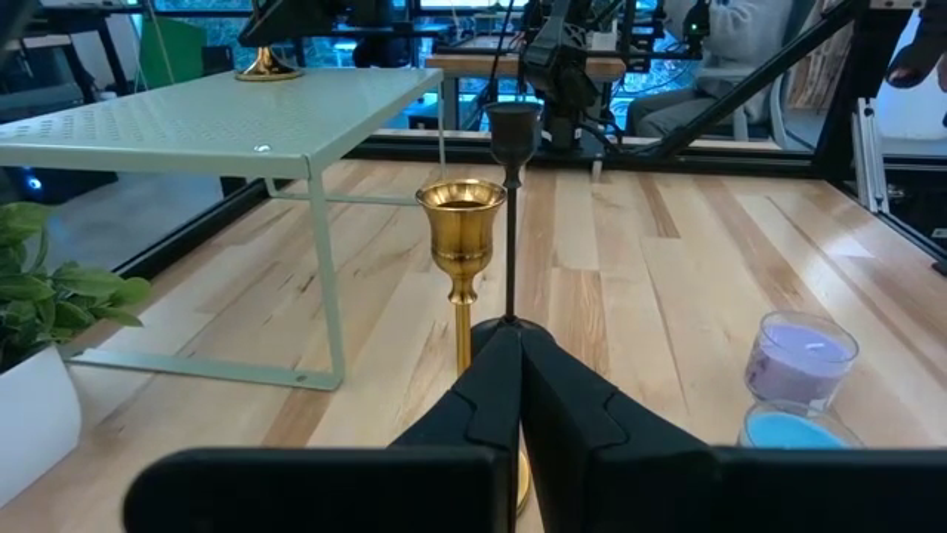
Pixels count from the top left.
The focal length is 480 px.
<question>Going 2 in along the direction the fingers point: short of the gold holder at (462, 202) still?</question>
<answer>yes</answer>
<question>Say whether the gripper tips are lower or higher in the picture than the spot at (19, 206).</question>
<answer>lower</answer>
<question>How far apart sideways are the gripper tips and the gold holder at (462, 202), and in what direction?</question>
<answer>left by 0.6 in</answer>
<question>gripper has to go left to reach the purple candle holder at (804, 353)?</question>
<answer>no</answer>
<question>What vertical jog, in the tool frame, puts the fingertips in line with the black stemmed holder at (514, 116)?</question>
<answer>up by 1.8 in</answer>
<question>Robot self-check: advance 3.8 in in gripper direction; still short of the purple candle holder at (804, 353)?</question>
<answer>yes</answer>
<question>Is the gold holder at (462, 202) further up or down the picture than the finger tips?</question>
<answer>up</answer>
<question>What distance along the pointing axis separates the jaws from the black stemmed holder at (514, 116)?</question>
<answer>7.0 in</answer>
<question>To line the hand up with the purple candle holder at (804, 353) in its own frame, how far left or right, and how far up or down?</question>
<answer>right by 7.5 in and down by 3.6 in</answer>
